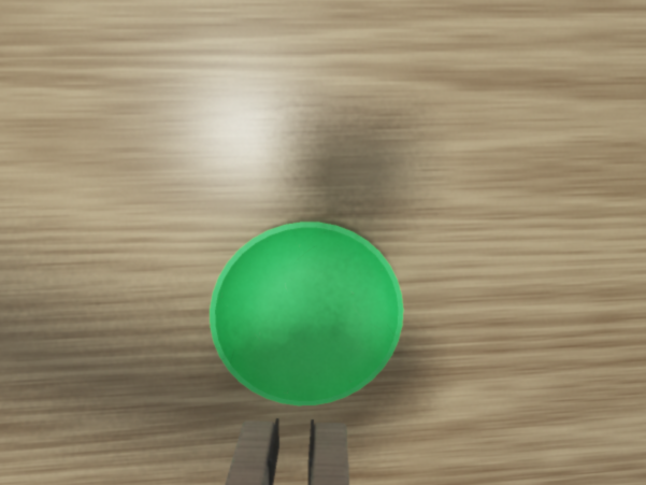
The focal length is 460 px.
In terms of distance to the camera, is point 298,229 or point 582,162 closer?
point 298,229

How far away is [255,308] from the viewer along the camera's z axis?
0.922 feet

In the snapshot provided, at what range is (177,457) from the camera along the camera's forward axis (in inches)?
11.90

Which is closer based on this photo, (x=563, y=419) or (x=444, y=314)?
(x=444, y=314)

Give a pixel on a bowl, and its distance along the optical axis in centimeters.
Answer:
(306,313), 28.5 centimeters

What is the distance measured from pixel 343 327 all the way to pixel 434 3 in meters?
0.20

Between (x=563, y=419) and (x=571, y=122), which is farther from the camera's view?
(x=563, y=419)

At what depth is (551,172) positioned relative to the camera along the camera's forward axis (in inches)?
11.18

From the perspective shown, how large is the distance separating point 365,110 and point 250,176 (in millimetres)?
77

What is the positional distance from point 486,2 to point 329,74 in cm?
9.7

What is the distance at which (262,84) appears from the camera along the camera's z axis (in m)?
0.26

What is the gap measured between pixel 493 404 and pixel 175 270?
0.743 ft

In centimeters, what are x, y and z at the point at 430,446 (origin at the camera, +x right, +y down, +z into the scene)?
(7.3, 13.9, 31.6)

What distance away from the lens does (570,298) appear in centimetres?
30.2

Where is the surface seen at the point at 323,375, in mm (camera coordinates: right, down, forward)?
(0, 81, 284)

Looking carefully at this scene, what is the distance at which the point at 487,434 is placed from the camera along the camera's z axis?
1.043 ft

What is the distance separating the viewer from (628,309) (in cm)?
30.7

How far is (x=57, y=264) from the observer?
27.1cm
